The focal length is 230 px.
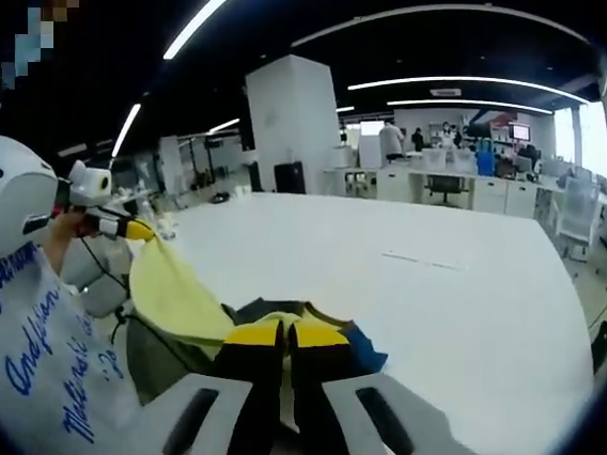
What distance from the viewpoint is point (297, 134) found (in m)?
2.965

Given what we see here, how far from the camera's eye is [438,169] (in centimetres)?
209.7

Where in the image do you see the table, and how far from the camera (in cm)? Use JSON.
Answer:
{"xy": [463, 297], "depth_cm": 43.1}

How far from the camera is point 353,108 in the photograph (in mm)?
6119

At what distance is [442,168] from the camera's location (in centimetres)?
206.8

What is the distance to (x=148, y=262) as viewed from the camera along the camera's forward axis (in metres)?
0.260

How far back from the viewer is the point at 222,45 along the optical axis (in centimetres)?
234.5

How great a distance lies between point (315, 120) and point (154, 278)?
3291 millimetres

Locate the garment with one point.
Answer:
(180, 292)

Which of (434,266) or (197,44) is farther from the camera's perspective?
(197,44)

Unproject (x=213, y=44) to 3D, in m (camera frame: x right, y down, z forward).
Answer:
(-1.235, -2.627, 2.243)

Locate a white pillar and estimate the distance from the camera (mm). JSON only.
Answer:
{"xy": [292, 126], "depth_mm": 2976}

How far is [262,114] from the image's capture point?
3218 mm

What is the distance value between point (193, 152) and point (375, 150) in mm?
5107

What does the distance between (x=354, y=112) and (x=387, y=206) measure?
6.046 metres

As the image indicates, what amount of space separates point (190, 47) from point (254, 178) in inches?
99.88

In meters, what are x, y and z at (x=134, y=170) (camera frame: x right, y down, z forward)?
(-4.542, -1.538, 4.710)

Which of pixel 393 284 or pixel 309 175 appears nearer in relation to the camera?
pixel 393 284

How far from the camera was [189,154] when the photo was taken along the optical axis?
221.08 inches

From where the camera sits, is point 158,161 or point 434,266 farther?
point 158,161
